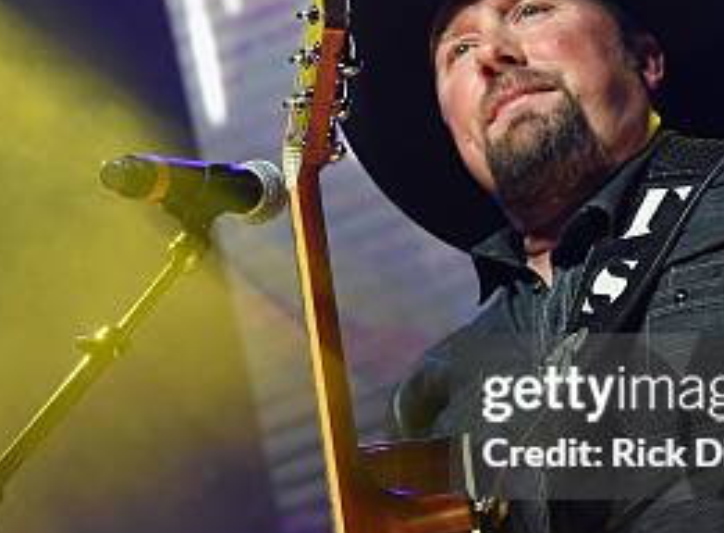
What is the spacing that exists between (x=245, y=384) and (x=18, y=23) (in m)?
1.08

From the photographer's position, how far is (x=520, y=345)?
288 cm

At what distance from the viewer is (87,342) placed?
279 centimetres

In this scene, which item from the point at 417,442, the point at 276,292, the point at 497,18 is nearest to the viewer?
the point at 417,442

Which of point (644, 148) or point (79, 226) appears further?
point (79, 226)

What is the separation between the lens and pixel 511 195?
299 centimetres

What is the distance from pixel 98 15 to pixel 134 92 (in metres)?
0.23

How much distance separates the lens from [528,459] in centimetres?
263

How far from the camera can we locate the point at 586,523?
2.51m

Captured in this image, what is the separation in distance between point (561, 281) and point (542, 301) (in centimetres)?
10

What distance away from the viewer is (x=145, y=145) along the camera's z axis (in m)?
4.63

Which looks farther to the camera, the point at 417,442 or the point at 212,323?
the point at 212,323

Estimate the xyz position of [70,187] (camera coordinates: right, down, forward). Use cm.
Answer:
(-69, -19, 468)

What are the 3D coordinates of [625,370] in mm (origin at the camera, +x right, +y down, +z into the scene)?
(343, 135, 2606)

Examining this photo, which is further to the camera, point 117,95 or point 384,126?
point 117,95

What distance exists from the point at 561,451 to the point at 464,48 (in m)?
0.78

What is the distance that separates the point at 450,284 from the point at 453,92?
110cm

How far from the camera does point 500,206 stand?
3.12 m

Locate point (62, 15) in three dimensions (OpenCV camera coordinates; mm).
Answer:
(-726, -608, 4783)

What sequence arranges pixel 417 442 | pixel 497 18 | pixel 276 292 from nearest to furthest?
pixel 417 442
pixel 497 18
pixel 276 292

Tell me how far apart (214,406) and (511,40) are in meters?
1.70

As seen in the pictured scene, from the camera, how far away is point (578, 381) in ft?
8.69

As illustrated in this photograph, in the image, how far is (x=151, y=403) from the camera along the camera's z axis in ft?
14.9
